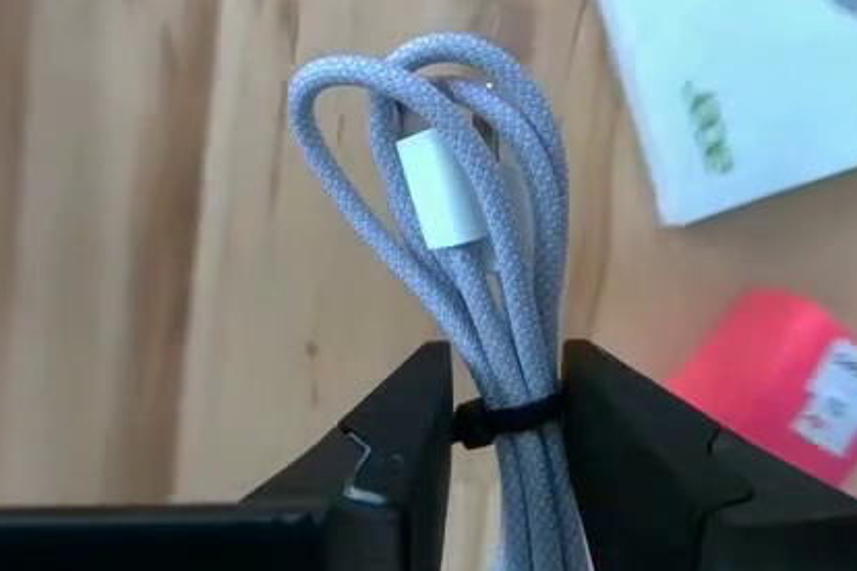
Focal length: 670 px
Question: In a 180-degree rotated copy of this photo, is the gripper to the left of the pink charger?
Answer: no

Question: If one arm comes in from the left edge of the photo and another from the right, which arm is farther from the white Acer box near column 855, row 17, left or right?
Answer: left

